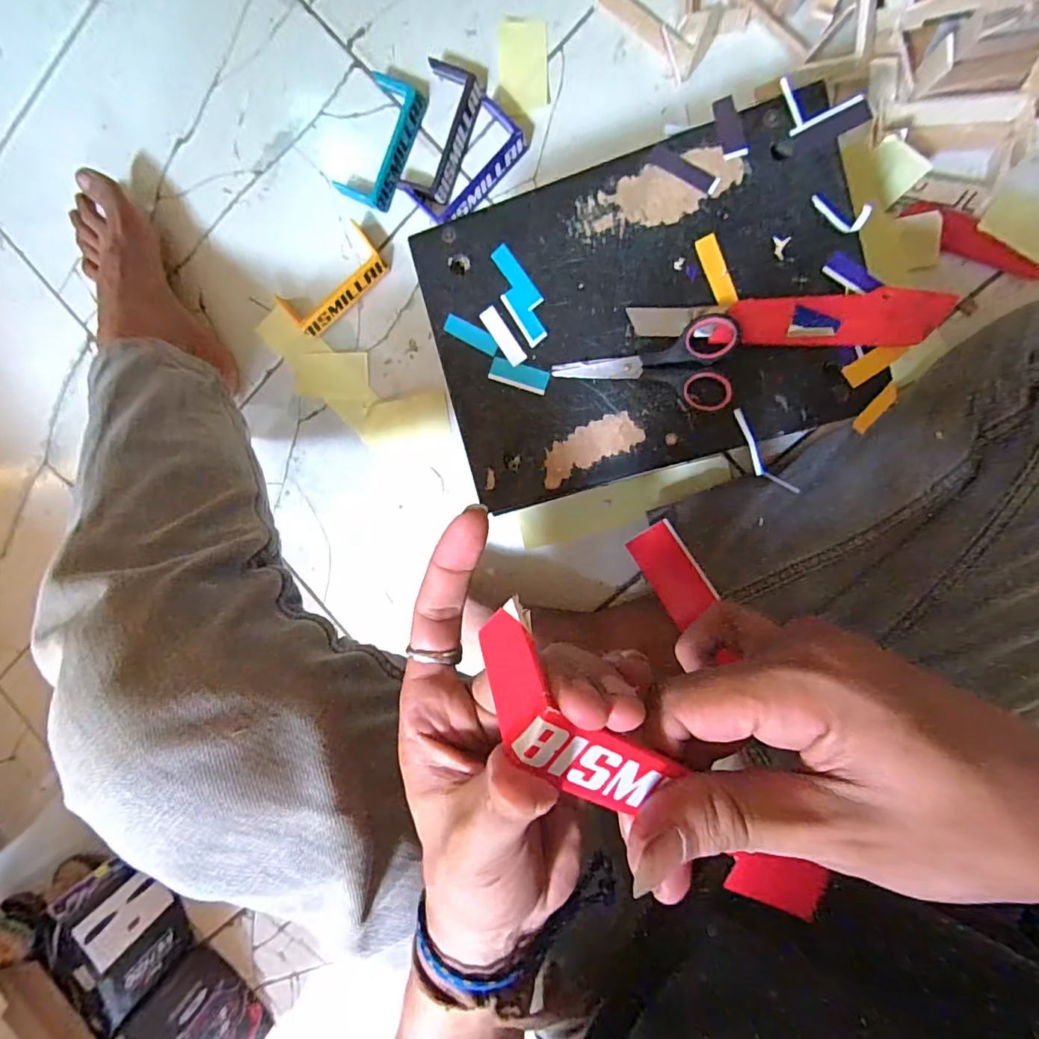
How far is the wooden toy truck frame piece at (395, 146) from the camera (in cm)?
49.1
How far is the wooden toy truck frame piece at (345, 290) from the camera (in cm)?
51.6
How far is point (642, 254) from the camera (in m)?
0.334
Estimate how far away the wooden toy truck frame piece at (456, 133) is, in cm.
48.0
